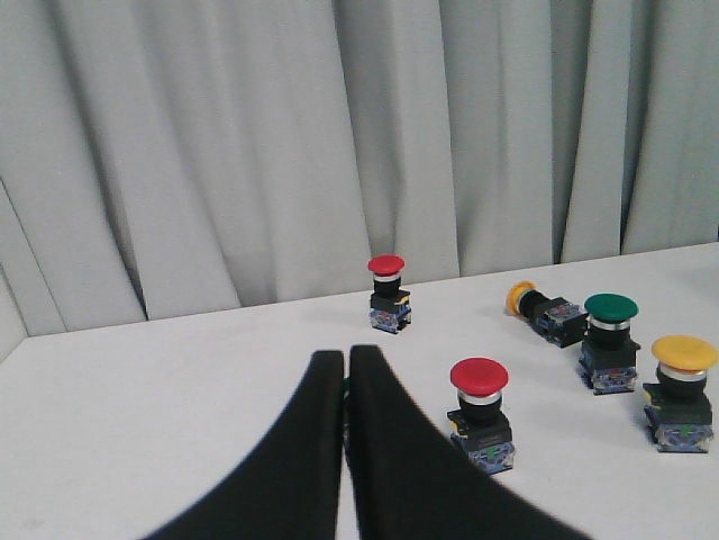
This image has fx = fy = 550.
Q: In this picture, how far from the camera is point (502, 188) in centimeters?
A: About 65.1 centimetres.
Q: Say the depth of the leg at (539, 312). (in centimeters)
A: Not visible.
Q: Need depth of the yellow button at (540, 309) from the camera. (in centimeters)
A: About 53.8 centimetres.
